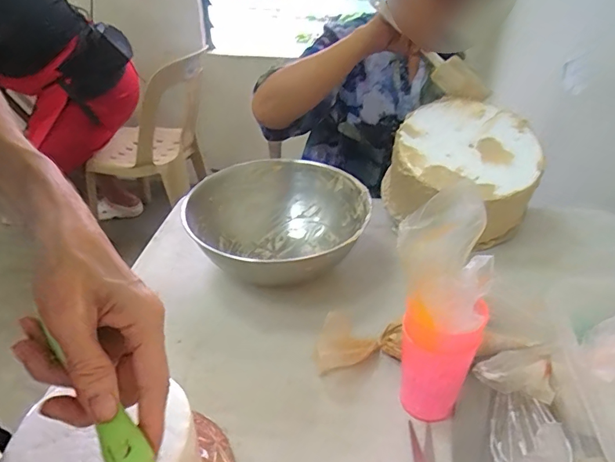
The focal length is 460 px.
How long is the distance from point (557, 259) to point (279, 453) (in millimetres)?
465

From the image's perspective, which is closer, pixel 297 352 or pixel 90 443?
pixel 90 443

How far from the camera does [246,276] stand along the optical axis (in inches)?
22.12

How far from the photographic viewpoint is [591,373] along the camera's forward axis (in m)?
0.312

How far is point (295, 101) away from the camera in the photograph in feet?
3.025

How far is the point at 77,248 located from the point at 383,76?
95.6cm

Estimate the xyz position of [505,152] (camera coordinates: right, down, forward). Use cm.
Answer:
(28.8, -11.5, 66.6)

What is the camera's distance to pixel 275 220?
73.2 cm

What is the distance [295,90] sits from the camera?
2.998 feet

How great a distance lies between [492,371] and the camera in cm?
41.7

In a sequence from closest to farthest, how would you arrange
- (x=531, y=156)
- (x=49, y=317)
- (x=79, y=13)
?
(x=49, y=317), (x=531, y=156), (x=79, y=13)

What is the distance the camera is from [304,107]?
920 millimetres

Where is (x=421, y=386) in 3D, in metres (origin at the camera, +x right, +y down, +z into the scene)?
(0.105, 0.143, 0.419)

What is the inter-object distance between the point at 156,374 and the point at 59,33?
195.1 cm

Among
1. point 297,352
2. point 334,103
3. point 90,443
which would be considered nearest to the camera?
point 90,443

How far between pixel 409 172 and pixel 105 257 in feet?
1.606

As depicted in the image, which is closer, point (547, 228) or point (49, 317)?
point (49, 317)

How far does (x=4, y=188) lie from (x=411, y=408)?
1.281ft

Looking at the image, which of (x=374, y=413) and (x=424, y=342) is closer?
(x=424, y=342)

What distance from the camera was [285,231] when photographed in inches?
28.44

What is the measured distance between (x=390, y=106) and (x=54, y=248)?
960mm

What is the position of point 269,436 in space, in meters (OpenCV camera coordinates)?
(-0.037, 0.198, 0.441)

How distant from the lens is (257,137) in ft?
8.930
